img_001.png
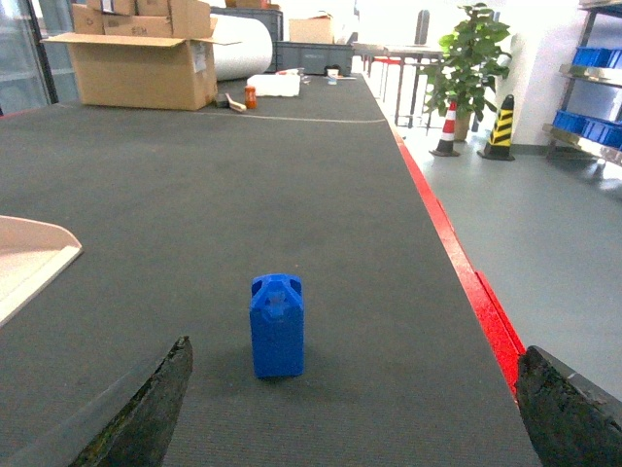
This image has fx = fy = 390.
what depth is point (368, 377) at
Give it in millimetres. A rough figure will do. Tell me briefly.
368 mm.

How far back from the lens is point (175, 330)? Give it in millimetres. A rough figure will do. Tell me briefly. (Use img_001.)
The camera is 418 mm from point (175, 330).

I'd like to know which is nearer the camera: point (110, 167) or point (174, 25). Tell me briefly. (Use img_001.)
Pretty sure it's point (110, 167).

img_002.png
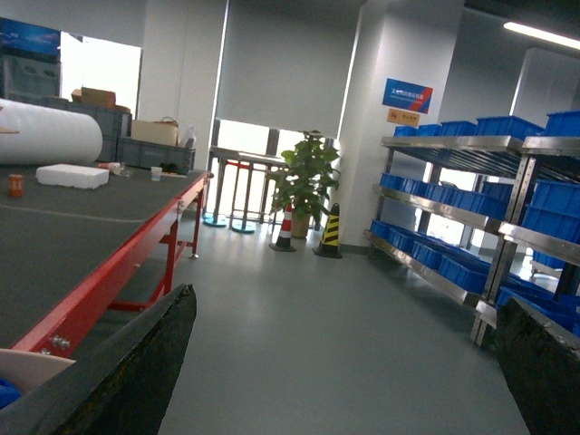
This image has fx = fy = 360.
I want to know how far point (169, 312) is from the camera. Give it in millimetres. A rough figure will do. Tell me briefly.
84 mm, roughly.

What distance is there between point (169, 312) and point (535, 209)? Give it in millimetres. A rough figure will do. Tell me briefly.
The distance is about 2643 mm.

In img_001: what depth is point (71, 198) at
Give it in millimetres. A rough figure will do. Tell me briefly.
I'd estimate 733 mm.

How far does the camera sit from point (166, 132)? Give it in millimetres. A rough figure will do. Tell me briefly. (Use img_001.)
Looks like 1184 mm.

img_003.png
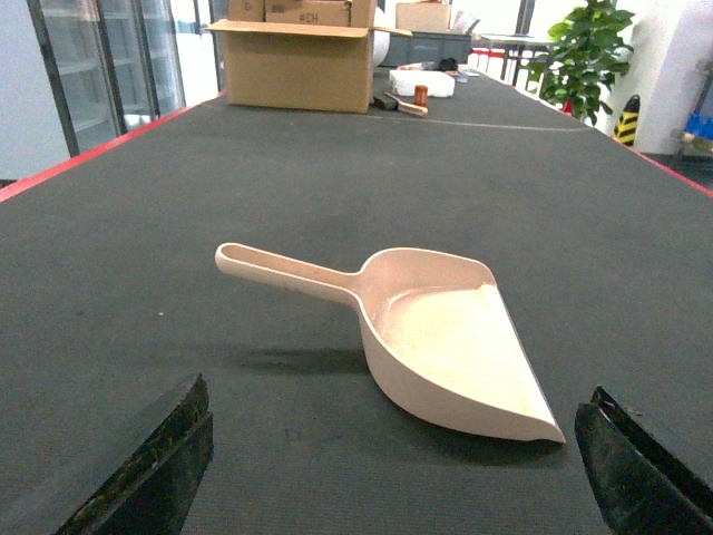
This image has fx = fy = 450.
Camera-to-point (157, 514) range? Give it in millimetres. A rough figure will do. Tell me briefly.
78 mm or so.

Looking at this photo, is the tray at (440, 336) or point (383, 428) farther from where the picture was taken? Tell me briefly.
The tray at (440, 336) is further.

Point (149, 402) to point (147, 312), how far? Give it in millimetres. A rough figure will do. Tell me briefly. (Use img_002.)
About 20 mm, straight-line.

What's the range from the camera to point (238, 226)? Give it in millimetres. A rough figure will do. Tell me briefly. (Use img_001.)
I'd estimate 660 mm.

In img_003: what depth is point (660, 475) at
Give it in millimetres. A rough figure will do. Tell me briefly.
Looks like 76 mm.

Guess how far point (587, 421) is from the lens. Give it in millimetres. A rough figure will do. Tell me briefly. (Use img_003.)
Estimated at 98 mm.

